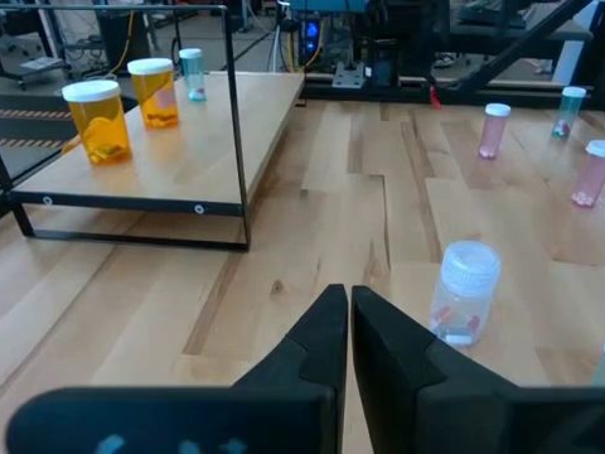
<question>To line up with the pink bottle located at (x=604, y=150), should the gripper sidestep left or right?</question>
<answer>Right</answer>
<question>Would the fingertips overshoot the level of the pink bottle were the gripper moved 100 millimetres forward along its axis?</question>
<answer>No</answer>
